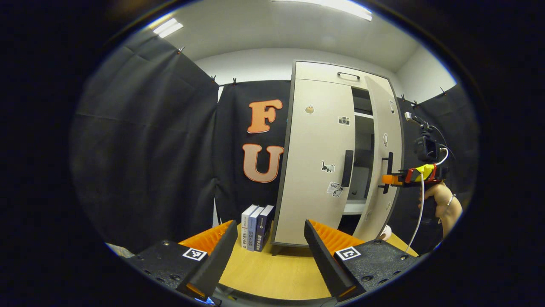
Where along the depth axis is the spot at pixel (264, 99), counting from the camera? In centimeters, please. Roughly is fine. 107
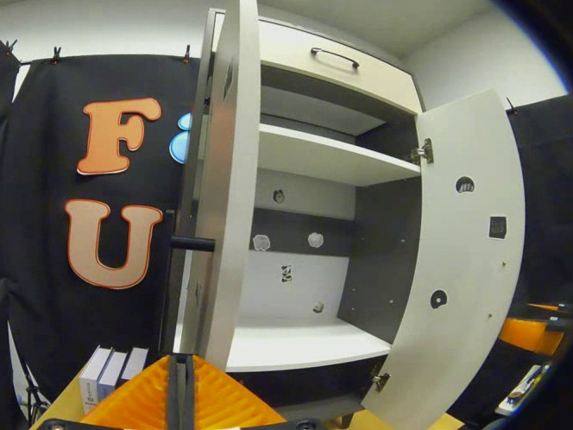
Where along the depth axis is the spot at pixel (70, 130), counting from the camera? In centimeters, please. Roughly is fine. 38
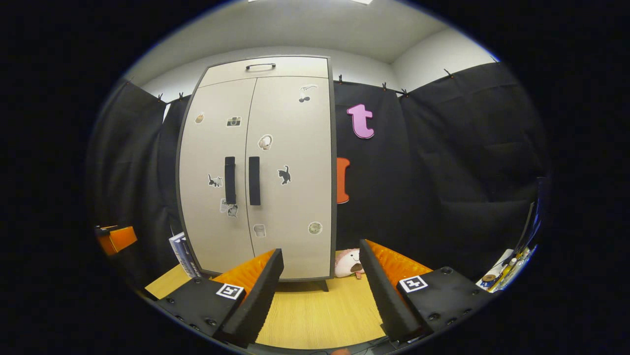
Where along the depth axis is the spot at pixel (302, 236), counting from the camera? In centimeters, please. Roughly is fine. 47
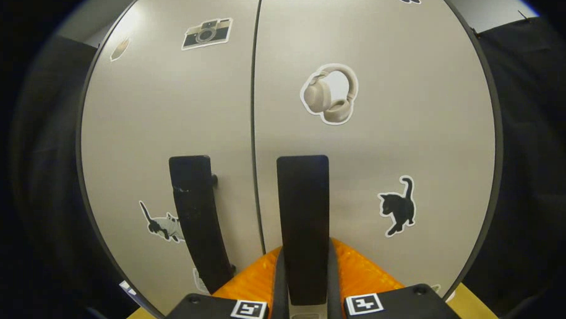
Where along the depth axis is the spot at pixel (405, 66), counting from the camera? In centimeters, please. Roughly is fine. 14
